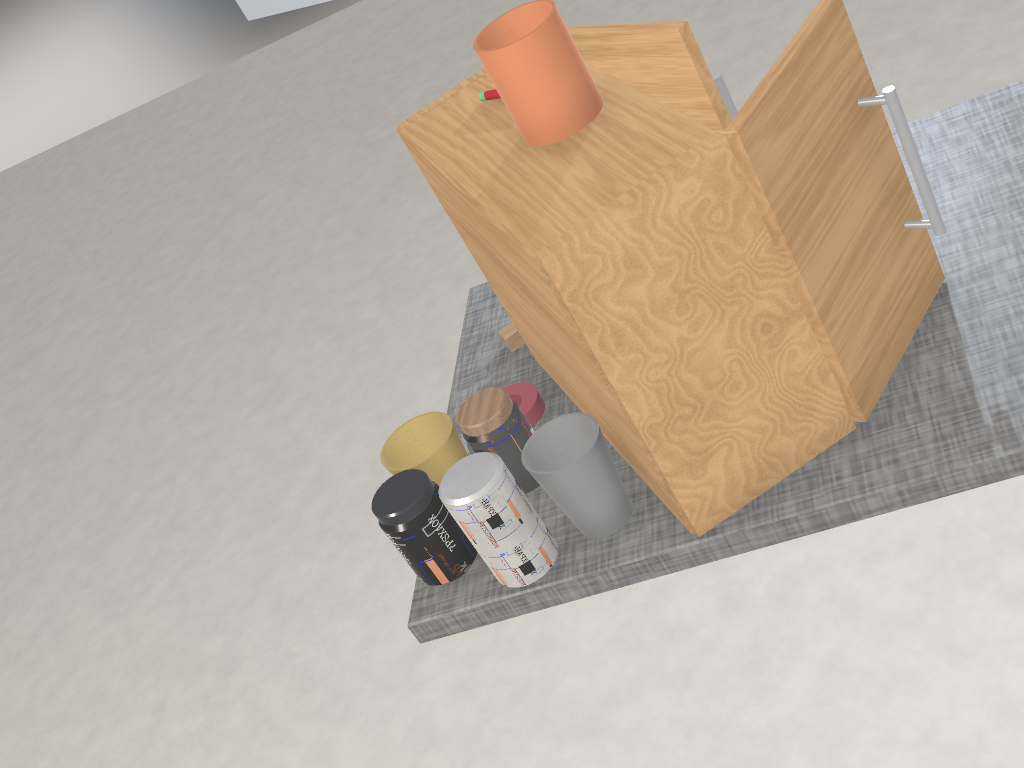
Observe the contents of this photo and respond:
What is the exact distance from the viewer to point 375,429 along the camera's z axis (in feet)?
10.53

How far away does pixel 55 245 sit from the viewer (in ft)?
17.61

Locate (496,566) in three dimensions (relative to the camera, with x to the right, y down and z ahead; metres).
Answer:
(-0.014, 0.168, 1.246)

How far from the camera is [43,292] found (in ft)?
16.48

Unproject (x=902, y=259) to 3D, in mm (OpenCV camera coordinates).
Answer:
(358, -114, 1241)

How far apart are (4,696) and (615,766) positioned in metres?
1.65

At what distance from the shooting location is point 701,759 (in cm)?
206.0

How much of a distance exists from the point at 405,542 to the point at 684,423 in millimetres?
304

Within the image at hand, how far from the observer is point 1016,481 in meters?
2.18

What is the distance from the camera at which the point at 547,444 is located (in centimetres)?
126.4

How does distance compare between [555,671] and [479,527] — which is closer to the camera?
[479,527]

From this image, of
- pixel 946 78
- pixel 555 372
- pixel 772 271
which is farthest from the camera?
pixel 946 78

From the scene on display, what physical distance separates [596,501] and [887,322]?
31.0cm

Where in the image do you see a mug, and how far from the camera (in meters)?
(538,73), 1.137 meters

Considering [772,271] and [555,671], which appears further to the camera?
[555,671]

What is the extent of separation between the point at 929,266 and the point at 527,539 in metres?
0.46

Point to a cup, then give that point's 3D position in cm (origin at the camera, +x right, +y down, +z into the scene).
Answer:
(582, 480), at (6.3, 8.6, 120.8)

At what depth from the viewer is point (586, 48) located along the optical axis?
134.7cm

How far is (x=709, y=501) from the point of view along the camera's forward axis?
118.8 centimetres
